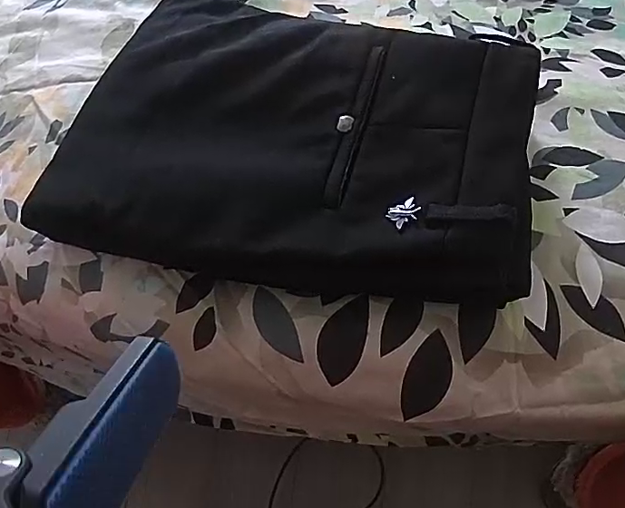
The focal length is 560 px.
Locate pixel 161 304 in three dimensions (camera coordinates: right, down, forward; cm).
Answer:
(-9.7, 3.3, 34.8)

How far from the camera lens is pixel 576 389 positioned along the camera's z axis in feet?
1.016

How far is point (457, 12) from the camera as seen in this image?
46.6 centimetres

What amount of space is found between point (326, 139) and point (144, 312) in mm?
160

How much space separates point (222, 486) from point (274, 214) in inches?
21.46

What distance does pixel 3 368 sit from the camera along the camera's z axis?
1.767ft

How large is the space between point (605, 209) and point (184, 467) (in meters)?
0.643

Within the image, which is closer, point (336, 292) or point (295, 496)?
point (336, 292)

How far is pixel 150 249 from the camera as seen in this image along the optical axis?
1.073 feet

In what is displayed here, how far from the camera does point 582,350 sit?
30.8 cm

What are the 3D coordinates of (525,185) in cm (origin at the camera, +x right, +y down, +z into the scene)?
(11.9, -3.7, 29.5)

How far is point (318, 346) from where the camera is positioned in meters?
0.334

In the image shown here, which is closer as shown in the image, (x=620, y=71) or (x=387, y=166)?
(x=387, y=166)

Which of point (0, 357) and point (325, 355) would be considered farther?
point (0, 357)

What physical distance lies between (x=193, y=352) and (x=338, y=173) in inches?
5.71

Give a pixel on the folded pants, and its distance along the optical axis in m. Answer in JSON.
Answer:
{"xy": [295, 147], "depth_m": 0.336}

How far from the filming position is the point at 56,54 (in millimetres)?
478

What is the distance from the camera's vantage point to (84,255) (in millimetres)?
362
